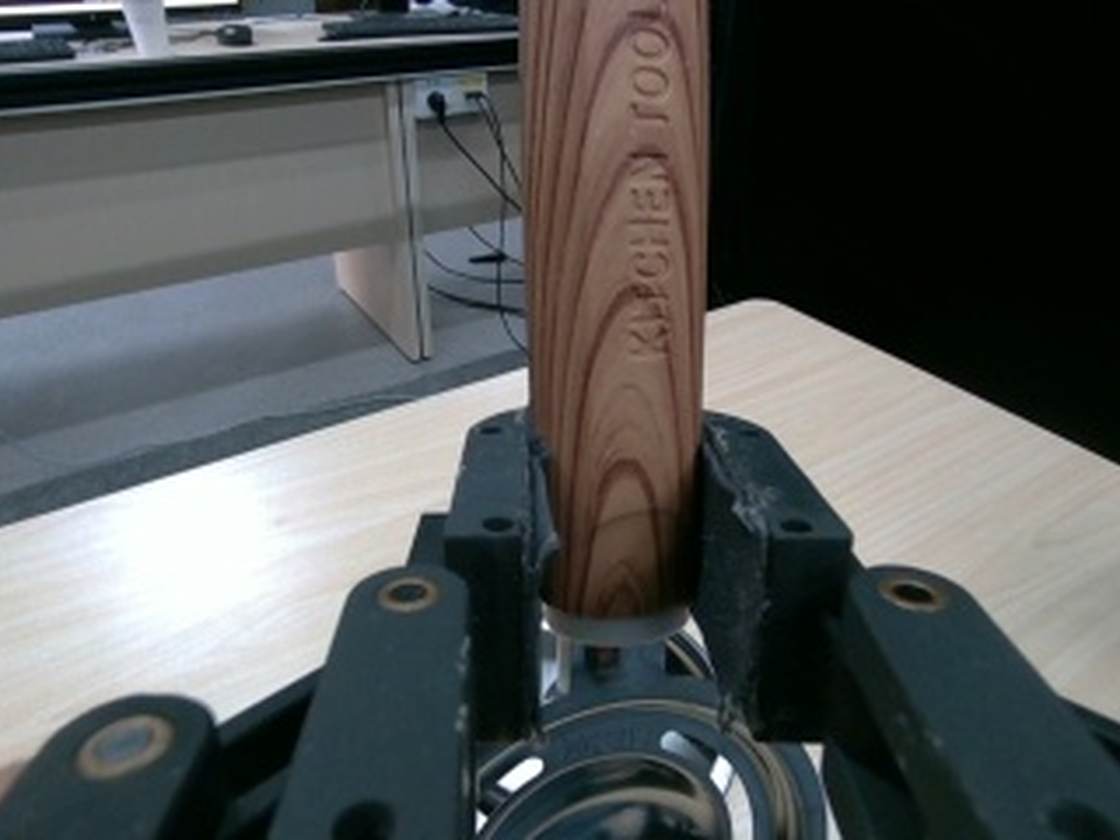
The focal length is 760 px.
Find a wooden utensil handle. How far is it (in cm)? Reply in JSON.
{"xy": [614, 295], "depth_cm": 9.3}
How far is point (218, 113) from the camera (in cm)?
143.5
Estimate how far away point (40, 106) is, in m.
1.11
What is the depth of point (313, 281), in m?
2.35
